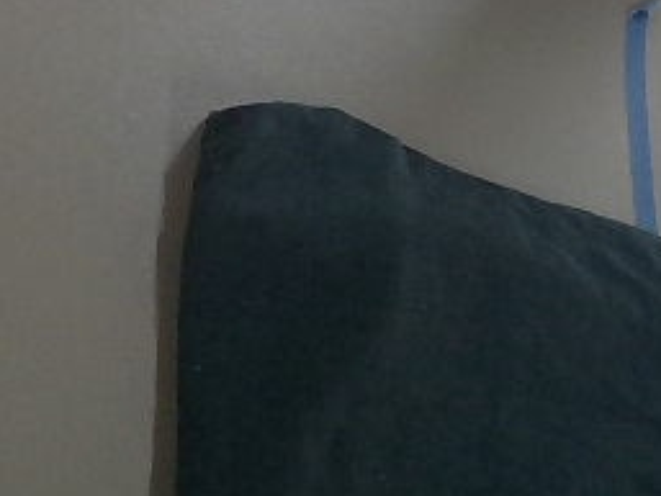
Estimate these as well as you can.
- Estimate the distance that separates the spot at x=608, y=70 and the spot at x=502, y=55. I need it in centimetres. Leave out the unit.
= 4.9
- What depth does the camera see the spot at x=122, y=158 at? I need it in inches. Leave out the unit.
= 14.1
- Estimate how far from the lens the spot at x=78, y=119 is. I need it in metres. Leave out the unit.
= 0.355
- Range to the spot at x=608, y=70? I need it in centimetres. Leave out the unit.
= 47.1
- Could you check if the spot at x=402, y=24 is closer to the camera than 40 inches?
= Yes.
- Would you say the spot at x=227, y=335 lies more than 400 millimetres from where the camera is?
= No.
